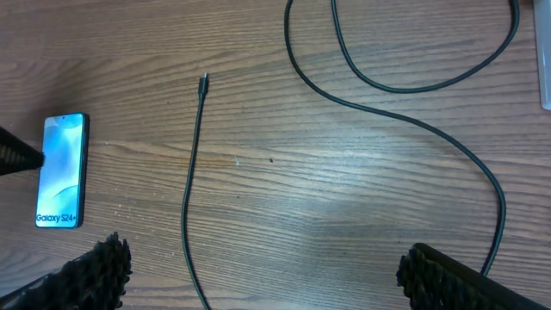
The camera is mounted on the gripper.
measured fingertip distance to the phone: 40 cm.
